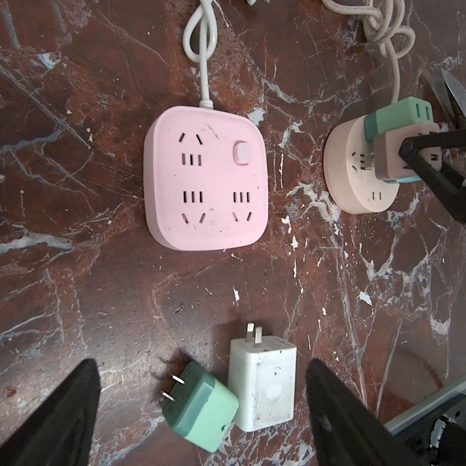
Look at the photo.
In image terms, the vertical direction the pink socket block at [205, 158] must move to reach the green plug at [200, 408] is down.
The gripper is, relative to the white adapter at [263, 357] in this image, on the left.
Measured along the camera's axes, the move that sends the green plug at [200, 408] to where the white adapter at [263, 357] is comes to 5.0 cm right, 2.4 cm up and 2.3 cm forward.
